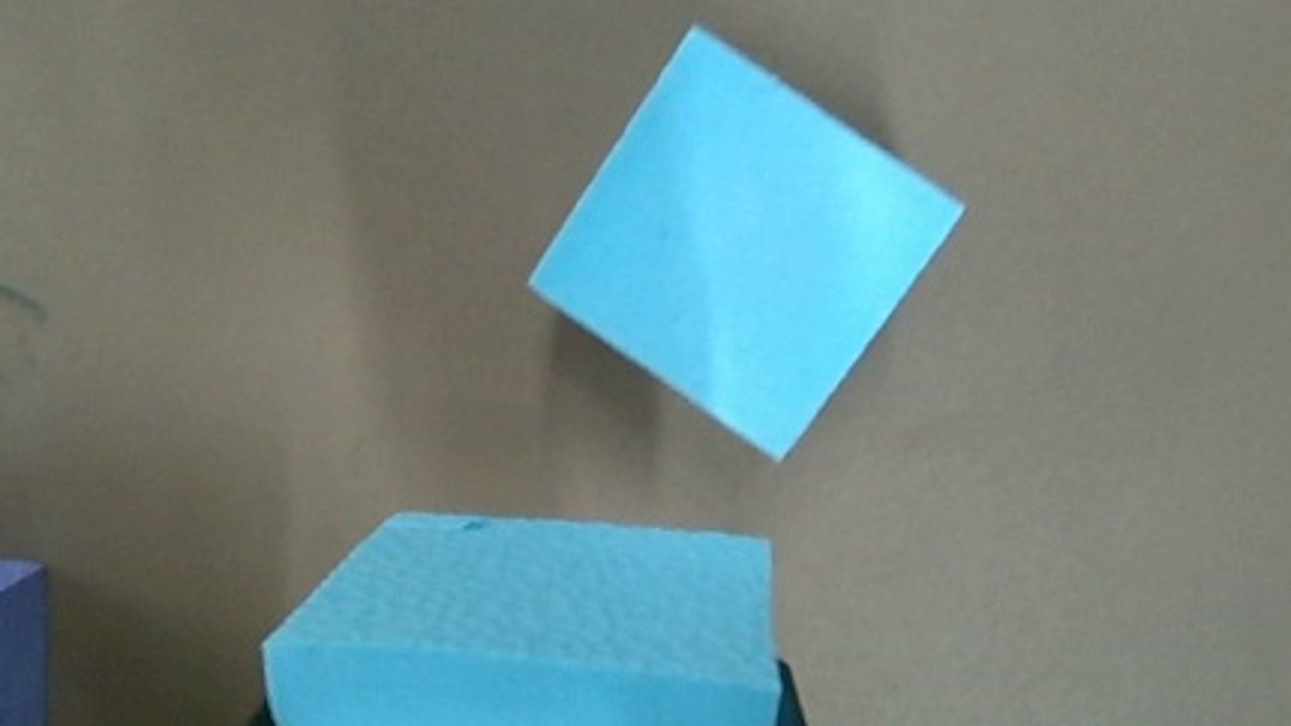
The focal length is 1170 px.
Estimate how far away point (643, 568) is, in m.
0.159
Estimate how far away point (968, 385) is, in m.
0.277
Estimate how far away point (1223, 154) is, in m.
0.265
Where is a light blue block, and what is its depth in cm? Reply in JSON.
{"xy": [743, 241], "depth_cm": 21.9}
